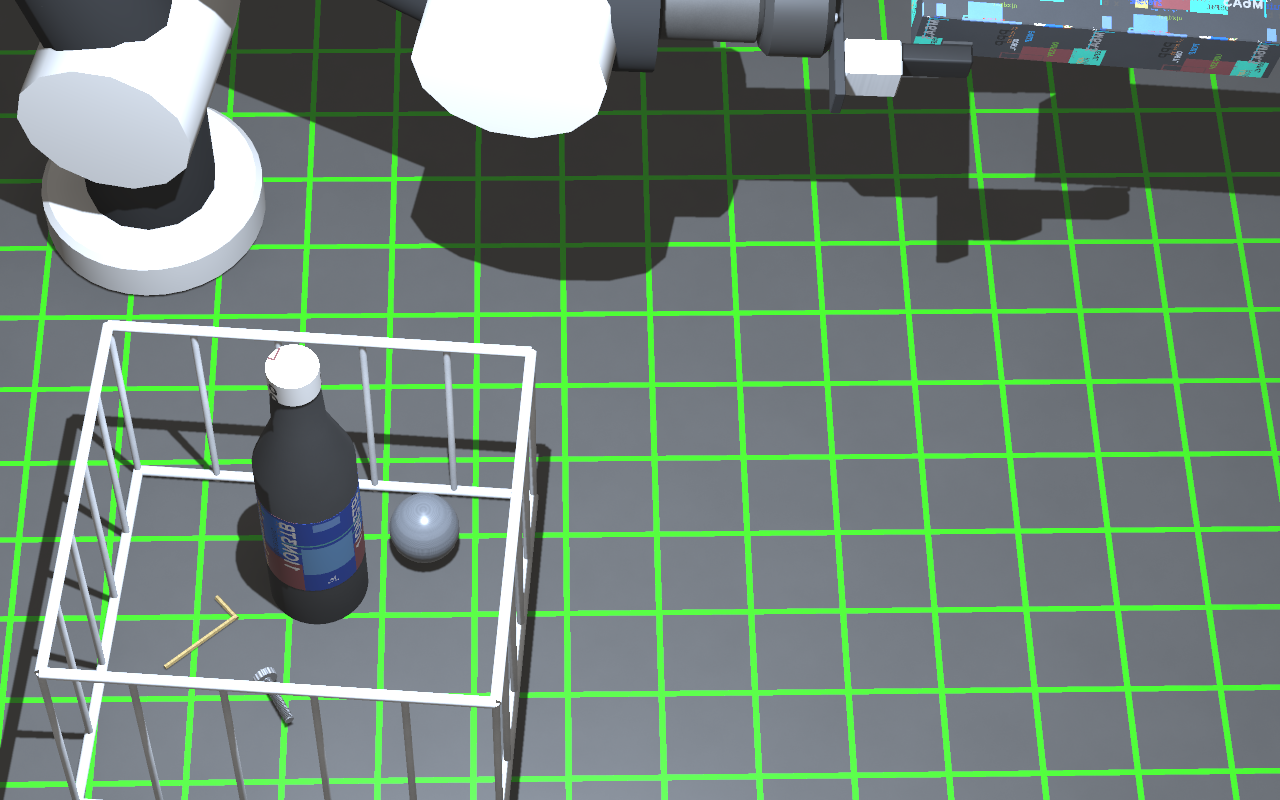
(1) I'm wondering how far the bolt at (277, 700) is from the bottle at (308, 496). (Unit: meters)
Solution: 0.15
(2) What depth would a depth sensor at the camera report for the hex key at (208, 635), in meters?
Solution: 1.89
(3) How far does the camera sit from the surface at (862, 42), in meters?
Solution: 1.73
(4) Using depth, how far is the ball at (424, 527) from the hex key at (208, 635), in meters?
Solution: 0.15
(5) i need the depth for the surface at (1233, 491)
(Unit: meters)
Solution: 1.96
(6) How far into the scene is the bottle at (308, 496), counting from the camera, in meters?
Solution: 1.78
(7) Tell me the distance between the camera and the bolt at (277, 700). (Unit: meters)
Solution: 1.85
